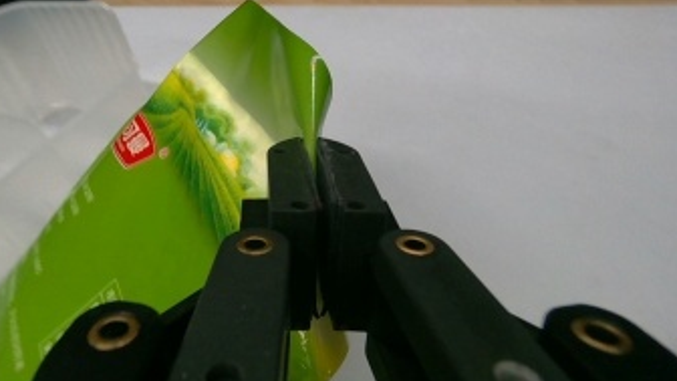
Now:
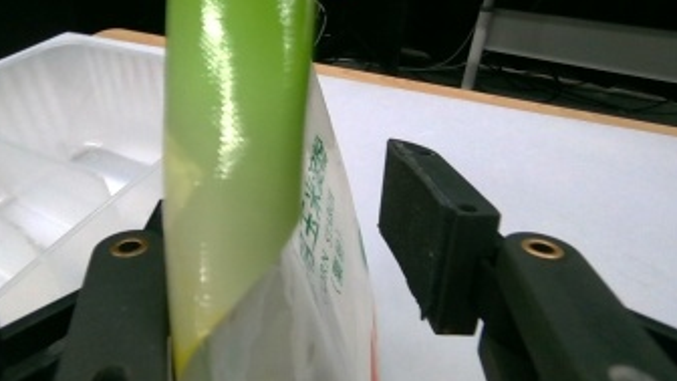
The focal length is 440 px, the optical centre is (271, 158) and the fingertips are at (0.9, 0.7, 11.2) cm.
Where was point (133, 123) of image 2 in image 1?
[89, 77]
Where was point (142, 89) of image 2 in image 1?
[87, 43]
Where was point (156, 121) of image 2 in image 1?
[108, 71]
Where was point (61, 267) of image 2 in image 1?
[2, 204]
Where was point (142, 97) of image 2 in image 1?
[89, 51]
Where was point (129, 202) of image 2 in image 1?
[71, 145]
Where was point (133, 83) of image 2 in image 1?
[78, 38]
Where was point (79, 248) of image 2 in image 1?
[18, 188]
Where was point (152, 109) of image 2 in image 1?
[101, 60]
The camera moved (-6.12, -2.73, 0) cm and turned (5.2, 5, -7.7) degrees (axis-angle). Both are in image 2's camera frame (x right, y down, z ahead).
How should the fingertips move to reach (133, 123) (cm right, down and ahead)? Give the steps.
Same point in image 1: (89, 77)
Lens distortion: small
Without the rotation = (89, 77) rotated by (-5.2, -5, 7.7) degrees = (56, 89)
Disparity in x = 56 - 133 = -77 px
Pixels from centre = 56 - 271 = -215 px
Depth = (focal length * move right - pixels from centre * move ahead) / disparity = (440 * (-6.12) - (-215) * 0) / (-77) = (-2692.8 - 0) / (-77) = -2692.8 / (-77) = 35.0 cm
Right of the camera = (x - centre x) * depth / focal length = (133 - 271) * 35.0 / 440 = -11.0 cm
Down from the camera = (y - centre y) * depth / focal length = (123 - 158) * 35.0 / 440 = -2.8 cm
Offset = (right, down, depth) - fingertips = (-11.0, -2.8, 35.0) - (0.9, 0.7, 11.2) = (-11.9, -3.5, 23.8) cm
Would closing now pinch that exact spot? no
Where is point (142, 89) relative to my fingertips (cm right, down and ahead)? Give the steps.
Same point in image 1: (87, 43)
Lens distortion: small
Without the rotation = (87, 43) rotated by (-5.2, -5, 7.7) degrees = (60, 55)
Disparity in x = 60 - 142 = -82 px
Pixels from centre = 60 - 271 = -211 px
Depth = (focal length * move right - pixels from centre * move ahead) / disparity = (440 * (-6.12) - (-211) * 0) / (-82) = (-2692.8 - 0) / (-82) = -2692.8 / (-82) = 32.8 cm
Right of the camera = (x - centre x) * depth / focal length = (142 - 271) * 32.8 / 440 = -9.6 cm
Down from the camera = (y - centre y) * depth / focal length = (89 - 158) * 32.8 / 440 = -5.1 cm
Offset = (right, down, depth) - fingertips = (-9.6, -5.1, 32.8) - (0.9, 0.7, 11.2) = (-10.5, -5.8, 21.6) cm
Would closing now pinch that exact spot? no
